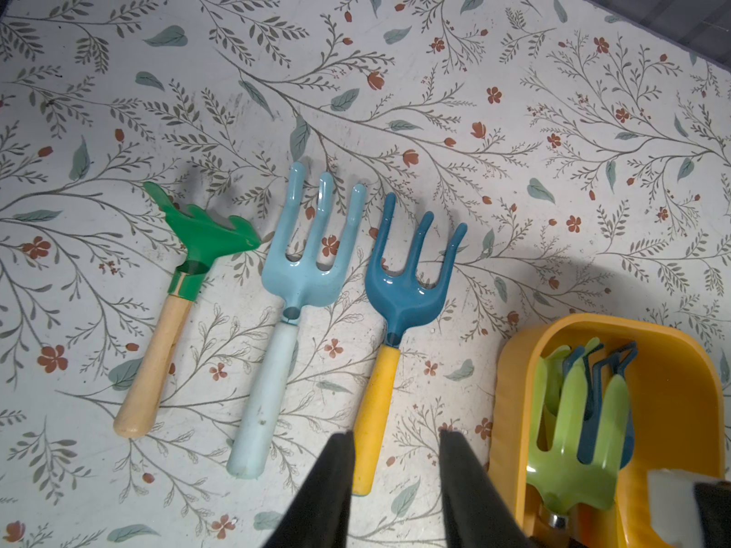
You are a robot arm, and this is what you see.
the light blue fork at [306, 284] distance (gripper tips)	16.6 cm
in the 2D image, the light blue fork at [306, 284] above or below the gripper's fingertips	above
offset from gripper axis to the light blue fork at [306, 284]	6.7 cm left, then 2.7 cm down
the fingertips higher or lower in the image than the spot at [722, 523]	higher
